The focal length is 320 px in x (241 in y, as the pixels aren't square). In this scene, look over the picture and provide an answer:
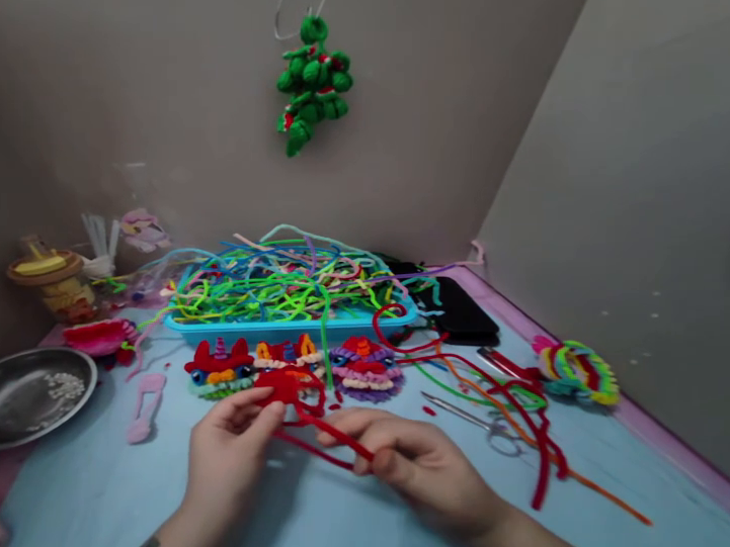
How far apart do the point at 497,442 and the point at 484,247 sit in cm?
40.9

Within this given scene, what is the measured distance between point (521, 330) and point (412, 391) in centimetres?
24.3

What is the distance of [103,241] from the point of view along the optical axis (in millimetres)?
473

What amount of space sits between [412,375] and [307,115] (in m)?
0.463

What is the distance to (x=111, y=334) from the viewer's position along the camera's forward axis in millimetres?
361

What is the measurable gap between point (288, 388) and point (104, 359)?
282 mm

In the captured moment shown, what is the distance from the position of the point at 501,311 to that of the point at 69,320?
0.697 m

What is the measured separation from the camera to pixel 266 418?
278mm

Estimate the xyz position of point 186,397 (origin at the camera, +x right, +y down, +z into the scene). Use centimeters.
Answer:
(-22.0, 20.9, 35.8)

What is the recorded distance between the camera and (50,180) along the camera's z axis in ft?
1.414

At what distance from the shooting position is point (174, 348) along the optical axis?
42.2 centimetres

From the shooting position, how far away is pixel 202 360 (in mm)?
366

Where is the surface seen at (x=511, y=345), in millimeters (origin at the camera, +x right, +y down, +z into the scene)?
(196, 137, 540)

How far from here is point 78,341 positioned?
344 millimetres

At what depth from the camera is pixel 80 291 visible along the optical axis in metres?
0.369

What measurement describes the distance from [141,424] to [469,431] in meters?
0.363

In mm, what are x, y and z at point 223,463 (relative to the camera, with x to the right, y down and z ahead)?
(-110, 199, 235)

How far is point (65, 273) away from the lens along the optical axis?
1.108 ft
